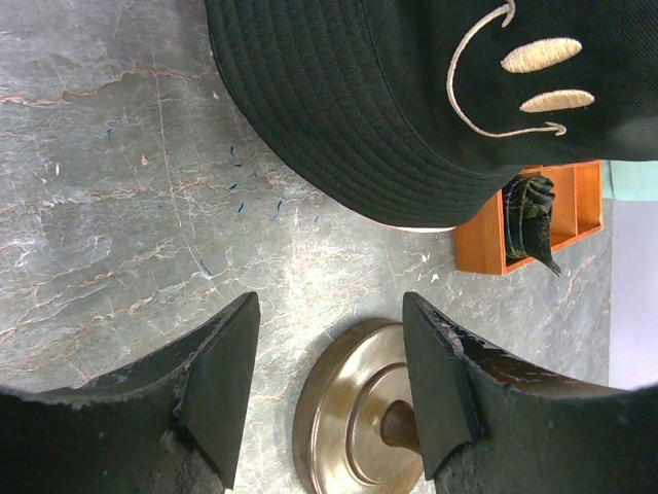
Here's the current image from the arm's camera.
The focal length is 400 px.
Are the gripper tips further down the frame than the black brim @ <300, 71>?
Yep.

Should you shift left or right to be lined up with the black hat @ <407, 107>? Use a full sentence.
The black hat @ <407, 107> is positioned to the gripper's right.

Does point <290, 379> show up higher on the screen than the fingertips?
Nope.

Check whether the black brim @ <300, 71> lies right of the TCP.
nope

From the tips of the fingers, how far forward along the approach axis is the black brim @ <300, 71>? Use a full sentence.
Counting only the direction the gripper points, the black brim @ <300, 71> is ahead of the jaw tips by 2.6 in.

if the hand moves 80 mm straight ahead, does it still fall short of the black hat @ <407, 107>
nope

